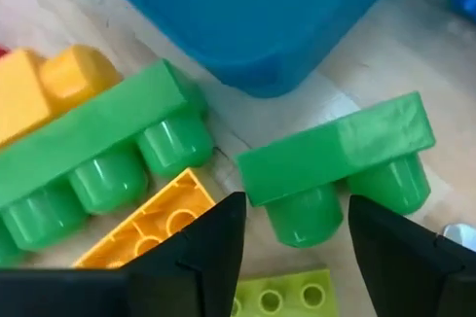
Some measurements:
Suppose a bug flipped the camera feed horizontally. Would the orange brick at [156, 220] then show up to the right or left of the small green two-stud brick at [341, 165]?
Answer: Right.
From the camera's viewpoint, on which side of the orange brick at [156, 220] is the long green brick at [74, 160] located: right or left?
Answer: Left.
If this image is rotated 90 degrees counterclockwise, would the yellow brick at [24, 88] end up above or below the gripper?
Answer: Below.
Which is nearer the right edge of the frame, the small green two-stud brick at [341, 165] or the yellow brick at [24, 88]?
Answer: The small green two-stud brick.
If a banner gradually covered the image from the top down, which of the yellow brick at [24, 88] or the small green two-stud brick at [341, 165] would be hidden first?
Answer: The yellow brick.
